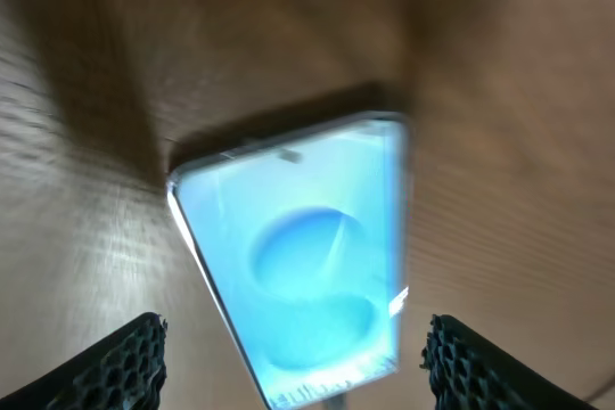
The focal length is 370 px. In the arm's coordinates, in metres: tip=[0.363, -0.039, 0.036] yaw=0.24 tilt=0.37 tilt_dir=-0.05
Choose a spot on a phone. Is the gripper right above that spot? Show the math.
Phone: at (287, 203)
Going straight down, the gripper lands at: (252, 247)
Error right in the picture ≈ 0.012 m
Error up in the picture ≈ 0.016 m
Picture right, in the arm's axes = (cos(yaw), sin(yaw)) = (cos(0.24), sin(0.24)) = (0.971, 0.238)
Picture up, in the arm's axes = (-sin(yaw), cos(yaw)) = (-0.238, 0.971)
Move = error right * picture right + error up * picture up = 0.012 * (0.971, 0.238) + 0.016 * (-0.238, 0.971) = (0.008, 0.018) m
New position = tip + move = (0.363, -0.039) + (0.008, 0.018) = (0.371, -0.021) m
Distance to move = sqrt(0.008^2 + 0.018^2) = 0.01970 m
Lined up (within 0.02 m)? 0.01970 < 0.02, so yes
